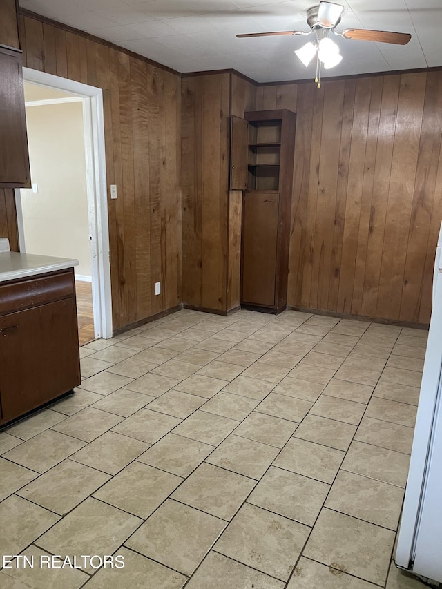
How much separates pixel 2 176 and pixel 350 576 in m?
2.57

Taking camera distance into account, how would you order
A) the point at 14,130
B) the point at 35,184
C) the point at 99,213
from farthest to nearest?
1. the point at 35,184
2. the point at 99,213
3. the point at 14,130

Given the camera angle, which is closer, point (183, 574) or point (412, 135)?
point (183, 574)

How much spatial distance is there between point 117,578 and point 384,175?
3.97 metres

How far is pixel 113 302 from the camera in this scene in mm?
3836

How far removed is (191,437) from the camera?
2.35m

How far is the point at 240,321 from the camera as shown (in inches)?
176

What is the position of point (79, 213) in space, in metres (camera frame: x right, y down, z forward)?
(-1.87, -1.07, 5.74)

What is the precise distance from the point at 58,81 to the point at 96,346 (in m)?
2.03

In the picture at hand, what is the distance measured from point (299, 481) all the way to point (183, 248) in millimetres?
3107

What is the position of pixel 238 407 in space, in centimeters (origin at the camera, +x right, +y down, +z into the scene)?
(11, 70, 269)

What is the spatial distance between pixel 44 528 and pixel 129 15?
2929mm

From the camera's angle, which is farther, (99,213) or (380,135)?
(380,135)

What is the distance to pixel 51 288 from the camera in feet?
8.22

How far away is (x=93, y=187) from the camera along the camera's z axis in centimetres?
351

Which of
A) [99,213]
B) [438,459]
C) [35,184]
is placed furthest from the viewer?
[35,184]

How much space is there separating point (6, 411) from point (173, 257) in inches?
101

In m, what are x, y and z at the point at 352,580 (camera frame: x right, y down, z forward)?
(0.46, 1.00, 1.51)

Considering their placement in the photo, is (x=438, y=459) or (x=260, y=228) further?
(x=260, y=228)

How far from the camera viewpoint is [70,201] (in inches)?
227

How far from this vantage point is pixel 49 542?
1643mm

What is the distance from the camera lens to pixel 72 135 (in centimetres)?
554

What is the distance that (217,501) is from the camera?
1.88 m
